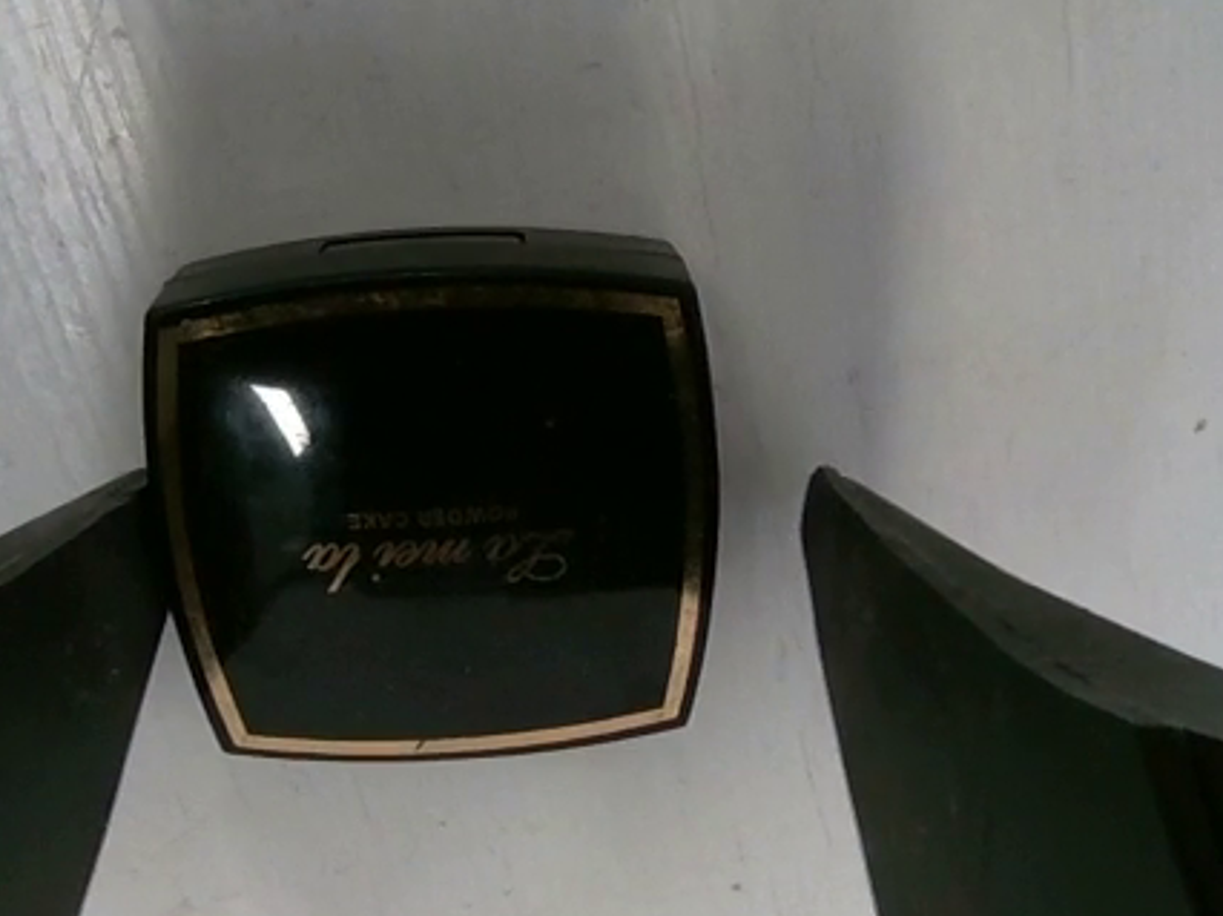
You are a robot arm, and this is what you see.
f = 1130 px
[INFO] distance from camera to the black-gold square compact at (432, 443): 12.8 cm.
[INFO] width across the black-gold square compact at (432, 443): 6.4 cm.
